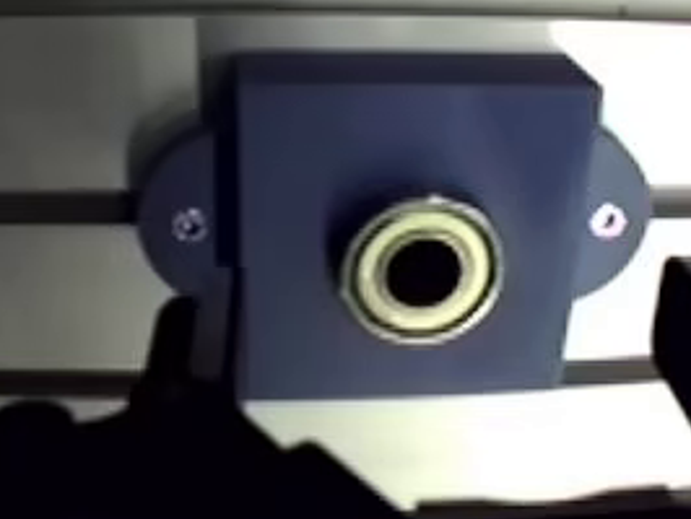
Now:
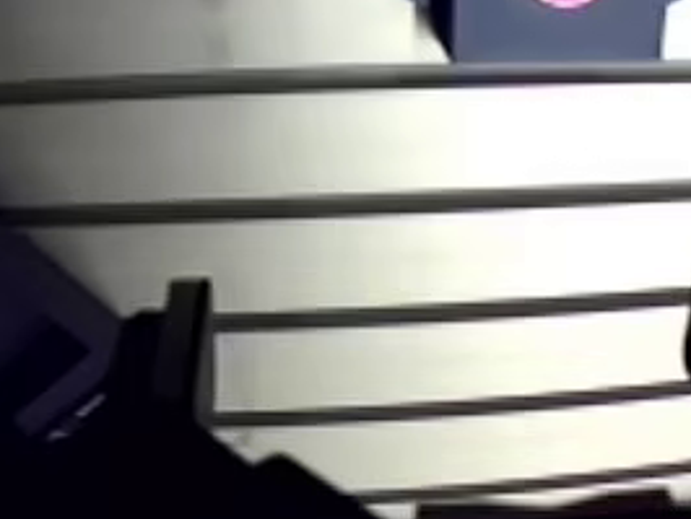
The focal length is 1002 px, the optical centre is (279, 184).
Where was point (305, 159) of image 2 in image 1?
hidden
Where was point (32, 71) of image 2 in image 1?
out of view
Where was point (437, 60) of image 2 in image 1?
hidden
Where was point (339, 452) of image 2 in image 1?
out of view
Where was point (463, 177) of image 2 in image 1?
hidden
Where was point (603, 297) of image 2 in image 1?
out of view
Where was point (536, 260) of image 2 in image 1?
out of view
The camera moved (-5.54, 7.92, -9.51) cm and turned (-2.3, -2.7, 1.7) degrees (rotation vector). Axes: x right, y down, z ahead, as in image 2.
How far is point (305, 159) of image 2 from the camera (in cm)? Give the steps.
Same point in image 1: hidden, so can't triangulate
Depth by eye ≈ 36.1 cm
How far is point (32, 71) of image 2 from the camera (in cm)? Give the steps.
Same point in image 1: out of view, so can't triangulate
Depth by eye ≈ 34.2 cm
